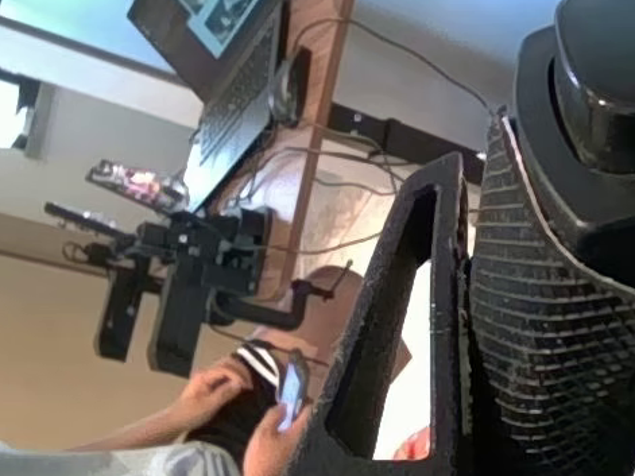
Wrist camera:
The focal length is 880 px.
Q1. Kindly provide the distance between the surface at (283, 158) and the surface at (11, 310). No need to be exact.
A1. My estimate is 198 cm.

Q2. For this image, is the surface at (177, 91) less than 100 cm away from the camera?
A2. No.

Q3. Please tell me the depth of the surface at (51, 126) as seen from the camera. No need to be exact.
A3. 362 cm from the camera.

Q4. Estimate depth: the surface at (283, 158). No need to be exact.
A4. The camera is 116 cm from the surface at (283, 158).

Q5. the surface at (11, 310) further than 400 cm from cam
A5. No.

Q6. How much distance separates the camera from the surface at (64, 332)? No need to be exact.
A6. The depth is 291 cm.

